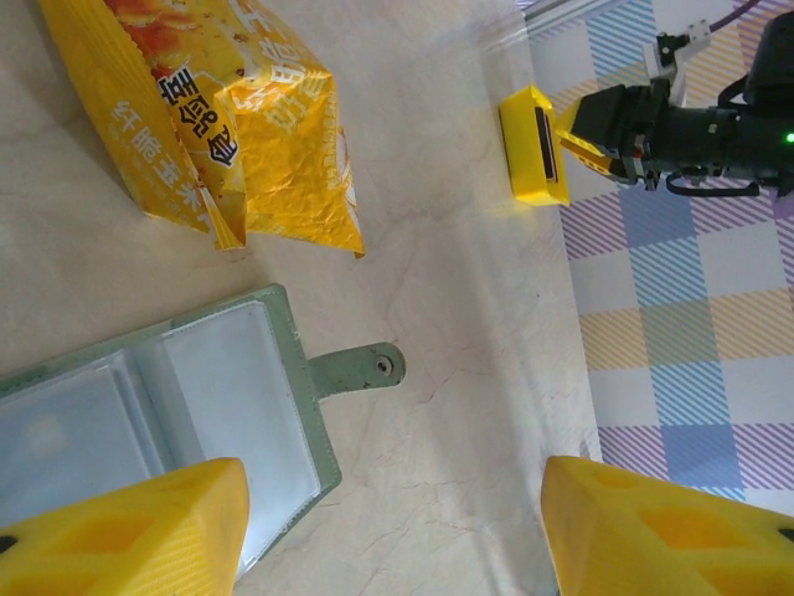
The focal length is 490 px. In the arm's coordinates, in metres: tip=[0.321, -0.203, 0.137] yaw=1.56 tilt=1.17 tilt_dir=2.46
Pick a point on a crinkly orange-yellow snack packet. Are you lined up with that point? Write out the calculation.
Crinkly orange-yellow snack packet: pixel (211, 104)
Where the gripper would land if lowered straight down: (107, 482)
Offset right in the picture ≈ -0.020 m (measured parallel to the ground, though from here the point appears right of the landing spot)
Offset up in the picture ≈ 0.101 m
Picture right, in the arm's axes = (cos(yaw), sin(yaw)) = (cos(1.56), sin(1.56)) = (0.011, 1.000)
Picture up, in the arm's axes = (-sin(yaw), cos(yaw)) = (-1.000, 0.011)
Move = offset right · picture right + offset up · picture up = -0.020 · (0.011, 1.000) + 0.101 · (-1.000, 0.011) = (-0.101, -0.019) m
Target = tip + move = (0.321, -0.203) + (-0.101, -0.019) = (0.220, -0.222) m
Distance to move = √((-0.101)² + (-0.019)²) = 0.103 m
Lined up (within 0.02 m)? 0.103 ≥ 0.02, so no
